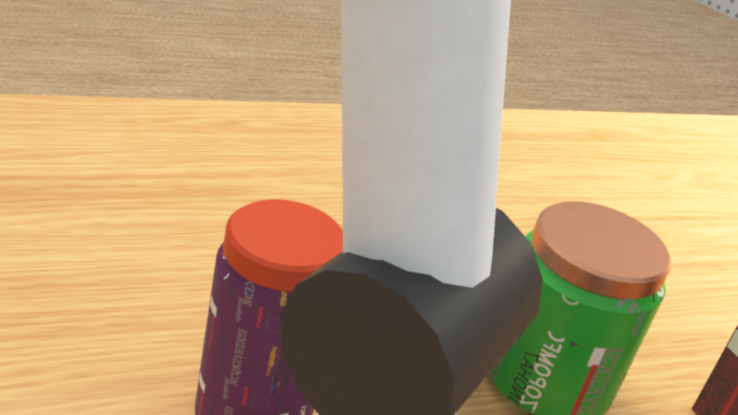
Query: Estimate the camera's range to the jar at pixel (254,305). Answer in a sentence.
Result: The distance between the lens and the jar at pixel (254,305) is 41.6 centimetres.
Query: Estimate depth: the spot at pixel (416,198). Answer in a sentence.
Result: In this image, the depth of the spot at pixel (416,198) is roughly 26.7 centimetres.
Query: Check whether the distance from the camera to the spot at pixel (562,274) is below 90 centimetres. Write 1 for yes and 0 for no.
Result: 1
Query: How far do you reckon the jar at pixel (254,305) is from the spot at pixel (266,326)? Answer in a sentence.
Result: The actual distance between the jar at pixel (254,305) and the spot at pixel (266,326) is close to 1.3 centimetres.
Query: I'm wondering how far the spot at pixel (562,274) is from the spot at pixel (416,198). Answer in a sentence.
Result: Between the spot at pixel (416,198) and the spot at pixel (562,274), the distance is 25.1 centimetres.
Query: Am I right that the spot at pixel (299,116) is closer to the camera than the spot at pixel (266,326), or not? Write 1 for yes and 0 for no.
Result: 0
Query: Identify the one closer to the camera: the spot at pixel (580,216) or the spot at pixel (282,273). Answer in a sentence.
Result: Out of the spot at pixel (580,216) and the spot at pixel (282,273), closest to the camera is the spot at pixel (282,273).
